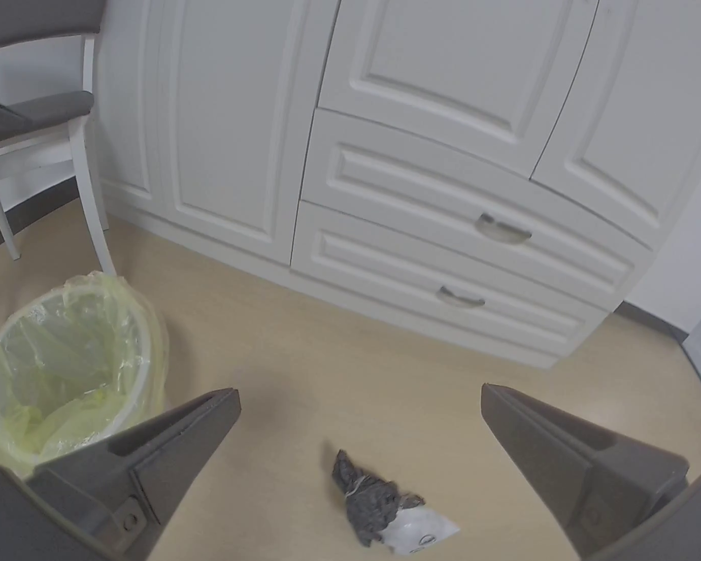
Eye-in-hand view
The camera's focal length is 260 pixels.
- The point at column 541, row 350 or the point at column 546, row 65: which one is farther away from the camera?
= point at column 541, row 350
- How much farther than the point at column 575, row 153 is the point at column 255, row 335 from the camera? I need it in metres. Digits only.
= 0.228
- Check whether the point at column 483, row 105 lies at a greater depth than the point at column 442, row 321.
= No
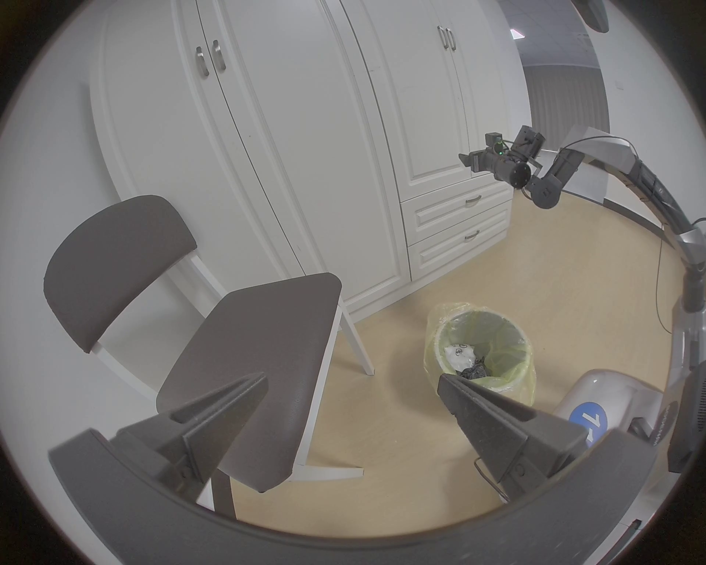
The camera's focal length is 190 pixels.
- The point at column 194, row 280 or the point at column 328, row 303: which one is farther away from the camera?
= point at column 194, row 280
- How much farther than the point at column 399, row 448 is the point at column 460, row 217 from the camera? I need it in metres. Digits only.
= 0.332
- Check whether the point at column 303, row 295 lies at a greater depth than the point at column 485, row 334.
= No
